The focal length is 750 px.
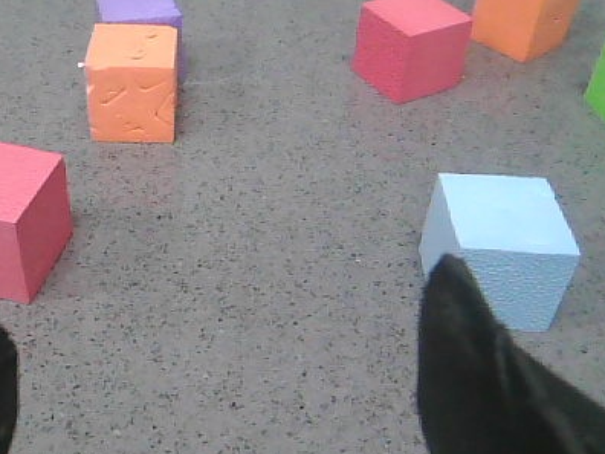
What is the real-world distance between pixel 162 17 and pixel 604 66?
0.332 metres

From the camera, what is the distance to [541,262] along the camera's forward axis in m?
0.390

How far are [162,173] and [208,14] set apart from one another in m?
0.244

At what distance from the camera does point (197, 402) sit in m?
0.370

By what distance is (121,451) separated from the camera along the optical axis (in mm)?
347

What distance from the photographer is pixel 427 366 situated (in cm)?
11.2

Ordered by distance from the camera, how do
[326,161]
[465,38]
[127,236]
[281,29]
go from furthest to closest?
[281,29], [465,38], [326,161], [127,236]

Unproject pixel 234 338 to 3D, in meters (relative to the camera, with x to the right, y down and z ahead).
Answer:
(-0.036, 0.059, 0.402)

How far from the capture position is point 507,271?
1.291 feet

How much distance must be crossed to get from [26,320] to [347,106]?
297 mm

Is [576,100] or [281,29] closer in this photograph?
[576,100]

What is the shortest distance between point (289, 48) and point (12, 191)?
1.073ft

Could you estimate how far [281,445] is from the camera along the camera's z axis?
0.358 meters

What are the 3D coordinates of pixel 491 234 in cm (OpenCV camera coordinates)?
(9.5, 0.3, 39.2)

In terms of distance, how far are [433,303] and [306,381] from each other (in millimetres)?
282

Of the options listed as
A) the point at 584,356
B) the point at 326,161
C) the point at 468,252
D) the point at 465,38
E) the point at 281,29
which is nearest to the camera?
the point at 468,252

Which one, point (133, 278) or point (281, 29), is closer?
point (133, 278)

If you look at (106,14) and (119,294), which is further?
(106,14)

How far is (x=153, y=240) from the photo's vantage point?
45.1 centimetres

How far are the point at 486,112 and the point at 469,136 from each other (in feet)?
0.128

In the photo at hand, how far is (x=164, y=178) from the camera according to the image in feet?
1.628

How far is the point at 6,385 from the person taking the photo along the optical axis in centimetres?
10.1

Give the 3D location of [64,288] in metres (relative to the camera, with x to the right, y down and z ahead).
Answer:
(-0.134, 0.035, 0.417)
